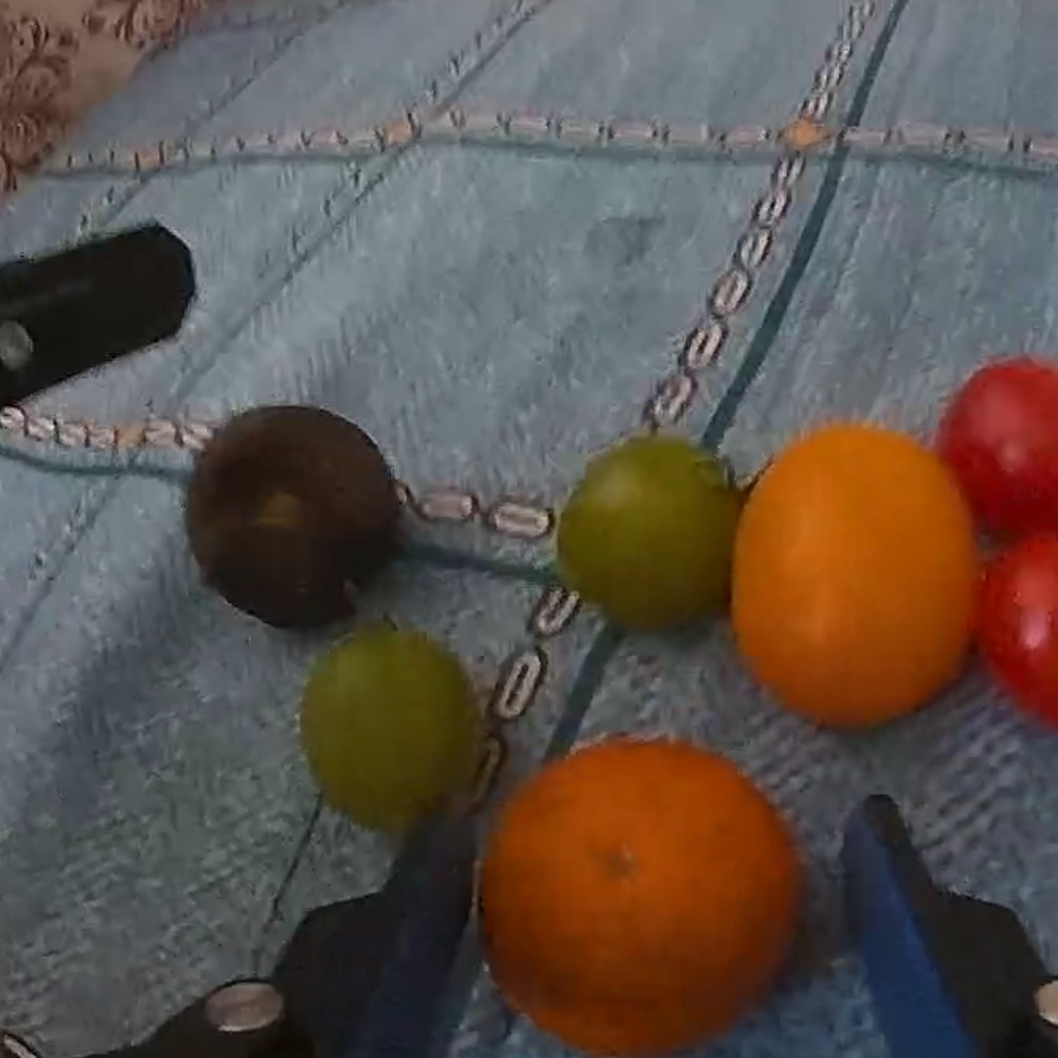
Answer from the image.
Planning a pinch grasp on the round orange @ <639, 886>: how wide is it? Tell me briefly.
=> The true width of the round orange @ <639, 886> is 0.036 meters.
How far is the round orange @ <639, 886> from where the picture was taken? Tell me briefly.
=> The camera sees the round orange @ <639, 886> at a depth of 0.099 meters.
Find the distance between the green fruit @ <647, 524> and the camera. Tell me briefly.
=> From the viewpoint of this photo, the green fruit @ <647, 524> is 0.141 meters away.
